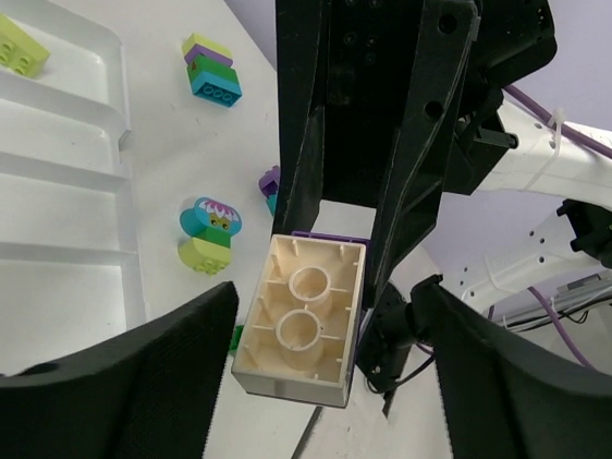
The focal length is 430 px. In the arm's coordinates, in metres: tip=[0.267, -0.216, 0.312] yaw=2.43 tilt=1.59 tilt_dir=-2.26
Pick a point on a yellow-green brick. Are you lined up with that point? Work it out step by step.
Yellow-green brick: pixel (23, 52)
Where the gripper would land, going straight down: (330, 291)
Error right in the picture ≈ -0.166 m
Error up in the picture ≈ 0.301 m
Picture right, in the arm's axes = (cos(yaw), sin(yaw)) = (cos(2.43), sin(2.43)) = (-0.757, 0.653)
Picture up, in the arm's axes = (-sin(yaw), cos(yaw)) = (-0.653, -0.757)
Move = error right × picture right + error up × picture up = -0.166 × (-0.757, 0.653) + 0.301 × (-0.653, -0.757) = (-0.071, -0.336) m
Target = tip + move = (0.267, -0.216) + (-0.071, -0.336) = (0.196, -0.552) m
Distance to move = √((-0.071)² + (-0.336)²) = 0.343 m
Lined up (within 0.02 m)? 0.343 ≥ 0.02, so no
